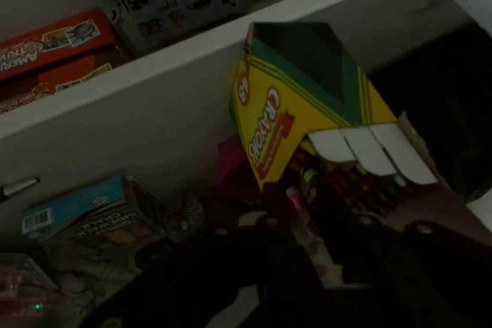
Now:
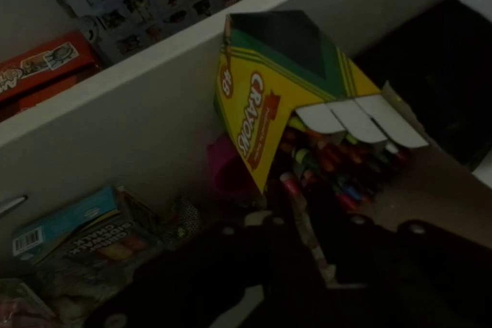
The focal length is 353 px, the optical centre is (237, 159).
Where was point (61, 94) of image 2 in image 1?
[80, 85]
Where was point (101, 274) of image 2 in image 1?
[104, 255]
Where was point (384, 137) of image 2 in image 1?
[393, 170]
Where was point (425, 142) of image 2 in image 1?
[434, 179]
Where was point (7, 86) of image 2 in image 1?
[28, 59]
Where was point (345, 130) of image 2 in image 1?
[355, 160]
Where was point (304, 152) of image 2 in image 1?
[312, 172]
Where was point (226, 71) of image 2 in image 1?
[244, 78]
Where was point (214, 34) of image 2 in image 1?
[236, 40]
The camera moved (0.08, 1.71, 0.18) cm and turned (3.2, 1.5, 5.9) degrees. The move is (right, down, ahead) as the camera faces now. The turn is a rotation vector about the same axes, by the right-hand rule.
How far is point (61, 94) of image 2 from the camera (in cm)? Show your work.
Same point in image 1: (80, 85)
Lens distortion: small
Corrected for the turn = (80, 85) rotated by (-3.2, -1.5, -5.9) degrees = (64, 122)
Disparity in y = 122 - 94 = 28 px
Pixels from centre = 122 - 159 = -37 px
Depth = (focal length * move down - pixels from centre * move ahead) / disparity = (353 * 1.71 - (-37) * 0.18) / 28 = (603.63 - (-6.66)) / 28 = 610.29 / 28 = 21.8 cm
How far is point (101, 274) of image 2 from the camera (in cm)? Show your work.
Same point in image 1: (104, 255)
Lens distortion: small
Corrected for the turn = (104, 255) rotated by (-3.2, -1.5, -5.9) degrees = (103, 292)
Disparity in y = 292 - 274 = 18 px
Pixels from centre = 292 - 159 = 133 px
Depth = (focal length * move down - pixels from centre * move ahead) / disparity = (353 * 1.71 - 133 * 0.18) / 18 = (603.63 - 23.94) / 18 = 579.69 / 18 = 32.2 cm
